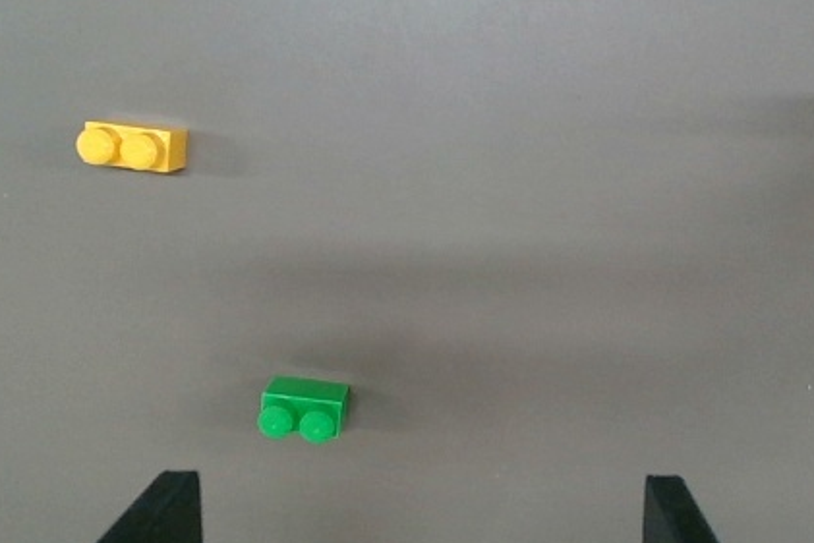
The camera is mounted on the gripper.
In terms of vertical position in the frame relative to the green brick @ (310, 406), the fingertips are further down.
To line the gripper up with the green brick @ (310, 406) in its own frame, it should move 11.9cm to the left and 13.1cm down.
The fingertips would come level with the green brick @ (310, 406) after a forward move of 41.4cm.
